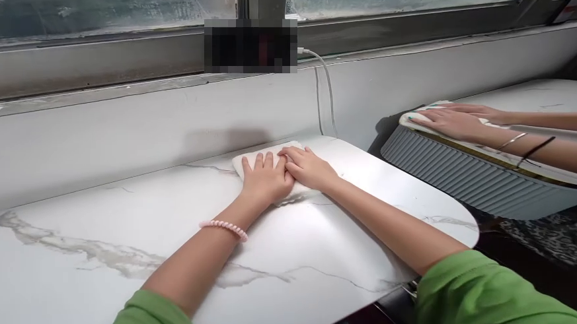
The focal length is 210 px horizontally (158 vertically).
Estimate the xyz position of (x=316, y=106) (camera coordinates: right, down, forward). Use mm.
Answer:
(57, -165, 524)

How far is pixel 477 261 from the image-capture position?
23.6 centimetres

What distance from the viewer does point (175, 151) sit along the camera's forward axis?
402 millimetres

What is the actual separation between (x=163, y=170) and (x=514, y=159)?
28.15 inches

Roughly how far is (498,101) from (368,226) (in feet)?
2.655

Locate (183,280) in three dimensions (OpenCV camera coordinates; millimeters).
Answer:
(-104, 160, 184)

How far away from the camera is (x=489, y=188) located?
22.75 inches

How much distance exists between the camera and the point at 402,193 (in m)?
0.410

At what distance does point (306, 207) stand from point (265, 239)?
0.102 metres

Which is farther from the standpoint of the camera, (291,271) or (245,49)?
(245,49)

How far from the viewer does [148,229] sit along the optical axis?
0.271m

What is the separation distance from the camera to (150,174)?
38.9cm

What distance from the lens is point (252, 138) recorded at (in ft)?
1.612

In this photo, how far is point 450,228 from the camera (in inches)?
14.21

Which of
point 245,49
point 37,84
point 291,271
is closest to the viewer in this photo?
point 291,271

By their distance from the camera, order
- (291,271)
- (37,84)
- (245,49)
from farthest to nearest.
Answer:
(245,49) → (37,84) → (291,271)

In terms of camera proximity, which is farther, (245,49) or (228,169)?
(245,49)

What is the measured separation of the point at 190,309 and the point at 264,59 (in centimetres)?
58.9

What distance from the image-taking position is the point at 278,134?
52.6 cm

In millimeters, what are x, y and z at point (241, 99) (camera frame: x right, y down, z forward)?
(-90, -155, 399)

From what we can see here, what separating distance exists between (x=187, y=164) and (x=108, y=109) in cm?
19.2

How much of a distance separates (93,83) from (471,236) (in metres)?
0.688
